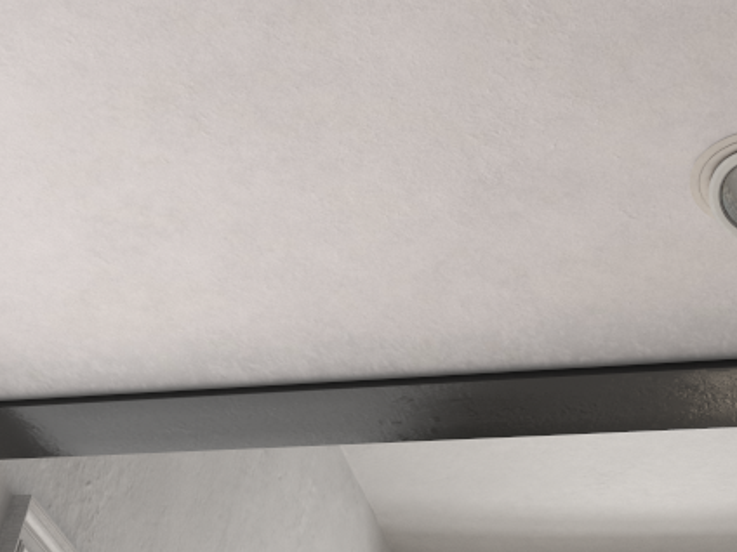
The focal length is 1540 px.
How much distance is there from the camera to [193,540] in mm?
4701

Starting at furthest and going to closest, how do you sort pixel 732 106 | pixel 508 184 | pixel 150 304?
pixel 150 304 > pixel 508 184 > pixel 732 106

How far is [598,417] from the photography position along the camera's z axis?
2303 mm

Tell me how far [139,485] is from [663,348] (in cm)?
249

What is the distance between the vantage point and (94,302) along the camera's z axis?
2273 mm

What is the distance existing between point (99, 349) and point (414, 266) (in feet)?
1.82

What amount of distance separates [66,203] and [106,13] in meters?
0.37

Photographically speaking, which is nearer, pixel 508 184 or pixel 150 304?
pixel 508 184

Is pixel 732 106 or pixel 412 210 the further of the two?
pixel 412 210

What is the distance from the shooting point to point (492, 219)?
6.61ft

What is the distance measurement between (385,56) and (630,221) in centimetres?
40

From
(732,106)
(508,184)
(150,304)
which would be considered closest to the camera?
(732,106)

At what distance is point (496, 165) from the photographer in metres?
1.94

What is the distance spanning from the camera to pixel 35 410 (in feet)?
8.18

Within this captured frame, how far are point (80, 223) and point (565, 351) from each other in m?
0.71

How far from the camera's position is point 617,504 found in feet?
20.3

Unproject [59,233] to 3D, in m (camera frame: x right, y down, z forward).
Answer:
(-0.43, -0.06, 2.16)

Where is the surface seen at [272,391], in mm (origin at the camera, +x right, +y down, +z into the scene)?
(-149, 178, 2368)

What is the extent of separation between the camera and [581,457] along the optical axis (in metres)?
5.98

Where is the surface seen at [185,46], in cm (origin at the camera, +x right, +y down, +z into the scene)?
(-22, -28, 185)

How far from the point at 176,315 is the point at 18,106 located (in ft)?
1.44

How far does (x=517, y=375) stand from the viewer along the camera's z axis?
226cm

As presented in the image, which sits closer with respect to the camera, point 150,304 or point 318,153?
point 318,153
